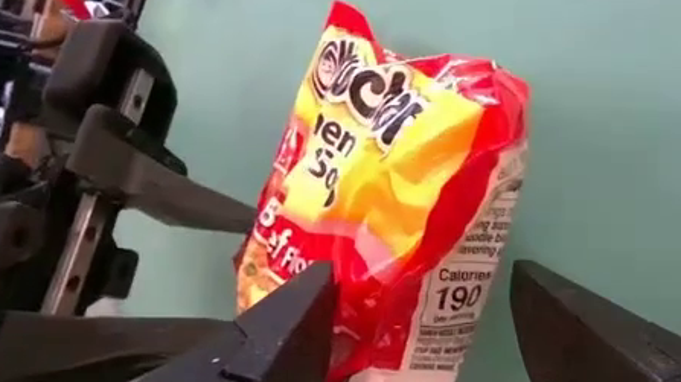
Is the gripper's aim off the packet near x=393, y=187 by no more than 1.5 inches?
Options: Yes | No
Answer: Yes
